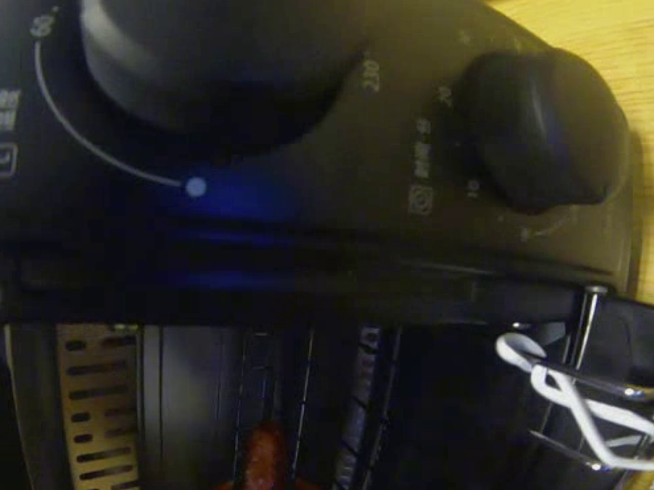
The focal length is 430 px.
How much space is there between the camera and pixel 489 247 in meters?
0.073

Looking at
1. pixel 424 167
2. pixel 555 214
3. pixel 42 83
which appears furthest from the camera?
pixel 555 214

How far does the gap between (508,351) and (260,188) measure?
66 millimetres

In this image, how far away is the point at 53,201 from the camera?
41 mm

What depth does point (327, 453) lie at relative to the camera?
0.601ft

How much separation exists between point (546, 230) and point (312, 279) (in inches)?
2.18

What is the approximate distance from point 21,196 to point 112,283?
17 millimetres

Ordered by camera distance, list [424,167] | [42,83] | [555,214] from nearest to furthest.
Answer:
[42,83], [424,167], [555,214]

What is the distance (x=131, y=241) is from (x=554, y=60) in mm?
78

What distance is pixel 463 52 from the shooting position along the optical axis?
6.9 cm

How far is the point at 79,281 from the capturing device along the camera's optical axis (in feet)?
0.150

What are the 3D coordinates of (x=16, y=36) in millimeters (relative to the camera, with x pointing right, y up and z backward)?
(-36, 33, -37)

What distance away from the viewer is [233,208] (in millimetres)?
50

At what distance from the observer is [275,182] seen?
0.051 metres

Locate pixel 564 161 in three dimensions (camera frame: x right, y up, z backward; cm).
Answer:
(4.0, 1.7, -6.1)

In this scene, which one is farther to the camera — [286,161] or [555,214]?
[555,214]

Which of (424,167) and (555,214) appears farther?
(555,214)

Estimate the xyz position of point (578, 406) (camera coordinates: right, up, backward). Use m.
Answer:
(0.050, -0.031, -0.065)

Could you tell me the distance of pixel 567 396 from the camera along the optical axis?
68mm

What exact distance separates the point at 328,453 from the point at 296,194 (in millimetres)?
178

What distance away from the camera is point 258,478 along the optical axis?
0.331 feet

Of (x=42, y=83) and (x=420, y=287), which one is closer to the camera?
(x=42, y=83)

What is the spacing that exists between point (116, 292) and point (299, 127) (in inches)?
1.32
